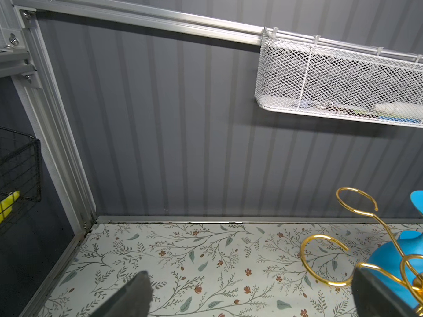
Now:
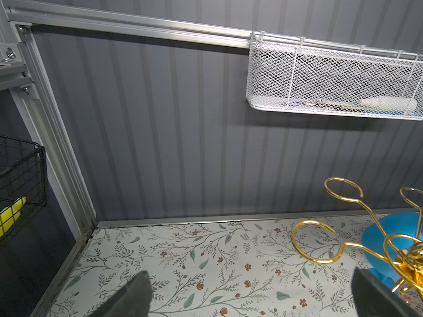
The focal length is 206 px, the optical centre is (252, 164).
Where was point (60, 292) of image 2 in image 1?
[55, 287]
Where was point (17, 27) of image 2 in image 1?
[21, 12]
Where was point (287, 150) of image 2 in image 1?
[294, 153]
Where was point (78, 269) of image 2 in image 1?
[74, 264]
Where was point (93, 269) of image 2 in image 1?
[90, 265]
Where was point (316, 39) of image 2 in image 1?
[331, 38]
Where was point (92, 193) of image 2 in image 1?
[93, 187]
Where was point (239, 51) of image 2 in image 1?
[250, 48]
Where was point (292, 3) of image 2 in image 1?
[308, 0]
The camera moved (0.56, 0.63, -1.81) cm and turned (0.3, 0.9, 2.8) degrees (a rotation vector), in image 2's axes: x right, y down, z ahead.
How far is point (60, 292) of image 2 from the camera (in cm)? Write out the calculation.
Same point in image 1: (55, 287)
Lens distortion: small, but non-square pixels can throw off triangulation
Estimated depth ≈ 42.0 cm
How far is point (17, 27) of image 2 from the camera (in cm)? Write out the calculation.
Same point in image 1: (21, 12)
Lens distortion: small, but non-square pixels can throw off triangulation
Estimated depth ≈ 35.9 cm
